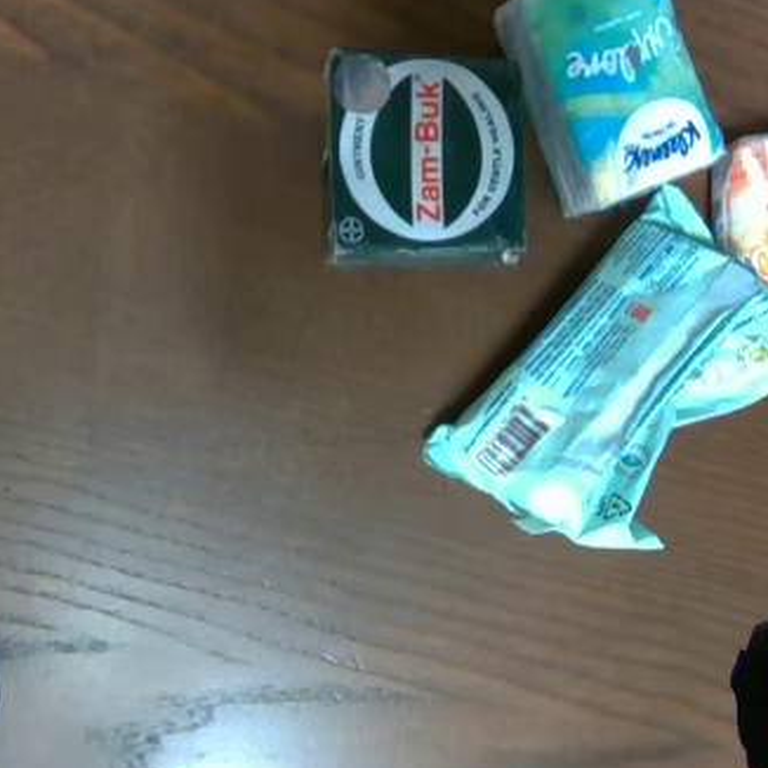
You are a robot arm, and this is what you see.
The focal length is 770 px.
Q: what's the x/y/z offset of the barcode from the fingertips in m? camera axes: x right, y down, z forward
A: 0.053, -0.023, 0.149
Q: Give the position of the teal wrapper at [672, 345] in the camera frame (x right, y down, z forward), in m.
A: 0.098, -0.017, 0.241
